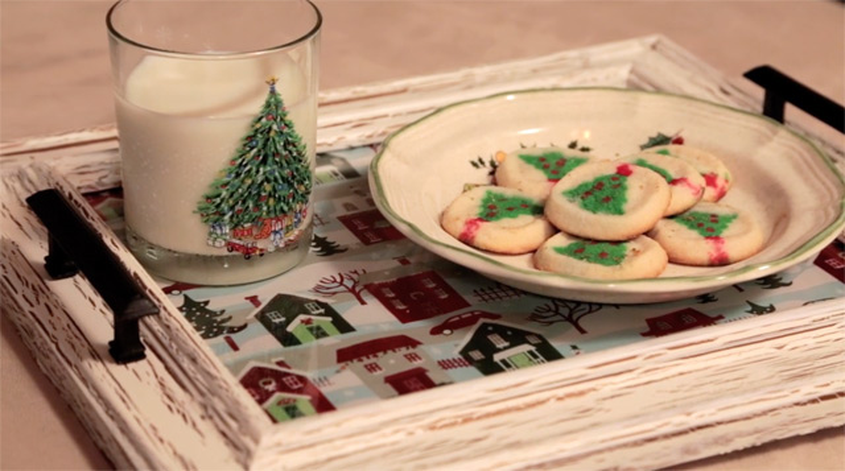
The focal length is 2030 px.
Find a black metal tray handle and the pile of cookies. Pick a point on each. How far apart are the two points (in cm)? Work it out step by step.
Black metal tray handle: pixel (95, 268), depth ≈ 74.3 cm
Pile of cookies: pixel (608, 213), depth ≈ 79.4 cm
Offset in the image plane ≈ 19.4 cm
Depth offset = 79.4 − 74.3 = 5.1 cm
Distance = √(offset in the image plane² + depth offset²) = √(19.4² + 5.1²) = 20.1 cm
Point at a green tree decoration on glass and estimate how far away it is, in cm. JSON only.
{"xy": [260, 186], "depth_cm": 77.8}
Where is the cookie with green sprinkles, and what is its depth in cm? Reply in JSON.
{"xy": [601, 257], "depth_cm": 78.2}
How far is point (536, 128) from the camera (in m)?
0.902
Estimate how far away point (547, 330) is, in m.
0.775
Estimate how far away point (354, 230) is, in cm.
84.2
